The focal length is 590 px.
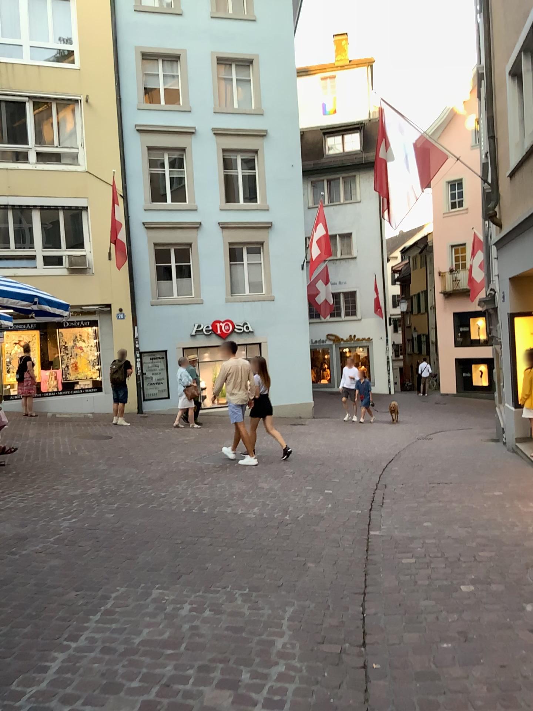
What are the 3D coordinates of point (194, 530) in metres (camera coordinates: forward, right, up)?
(4.67, -0.56, -1.45)

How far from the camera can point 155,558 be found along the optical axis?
403cm

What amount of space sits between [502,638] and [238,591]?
1.46 m

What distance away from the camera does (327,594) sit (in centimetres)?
349

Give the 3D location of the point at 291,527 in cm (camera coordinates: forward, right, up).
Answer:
(481, 21, -147)

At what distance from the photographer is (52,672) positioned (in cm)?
259

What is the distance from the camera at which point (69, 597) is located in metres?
3.37

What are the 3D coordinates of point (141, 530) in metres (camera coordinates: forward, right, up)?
(4.63, -0.97, -1.43)

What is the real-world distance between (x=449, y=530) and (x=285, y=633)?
2.11 metres

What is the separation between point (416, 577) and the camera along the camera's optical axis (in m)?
3.69

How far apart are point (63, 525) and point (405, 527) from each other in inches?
108

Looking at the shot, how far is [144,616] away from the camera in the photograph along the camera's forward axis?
313 cm

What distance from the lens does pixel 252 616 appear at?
10.4 feet

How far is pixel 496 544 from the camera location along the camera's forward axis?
4234 mm

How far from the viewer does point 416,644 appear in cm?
285
